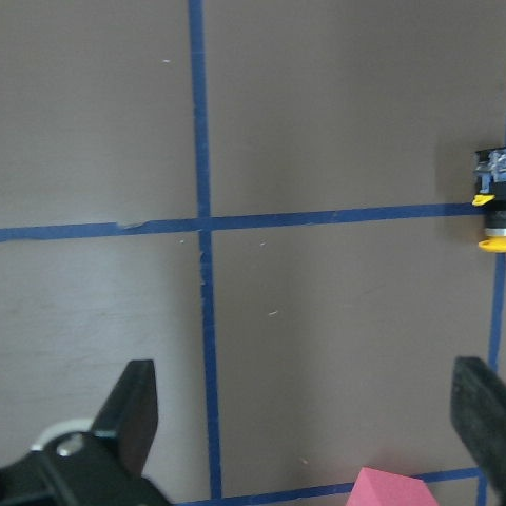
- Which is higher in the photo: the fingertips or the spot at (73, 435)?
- The fingertips are higher in the photo.
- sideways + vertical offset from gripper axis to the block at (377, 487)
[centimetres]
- It's 7.4 centimetres right and 20.3 centimetres down.
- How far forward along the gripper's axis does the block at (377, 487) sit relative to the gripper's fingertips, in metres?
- Approximately 0.212 metres.
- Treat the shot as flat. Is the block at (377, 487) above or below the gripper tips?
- The block at (377, 487) appears below the gripper tips in the shot.
